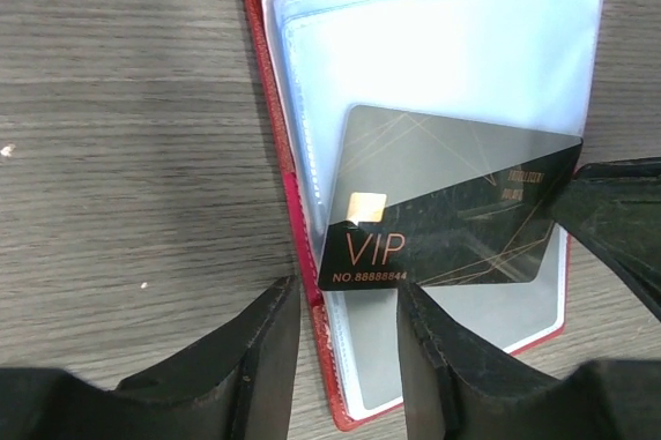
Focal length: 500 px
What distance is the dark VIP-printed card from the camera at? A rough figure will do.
Roughly 0.15 m.
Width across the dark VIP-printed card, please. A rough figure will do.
Roughly 0.05 m.
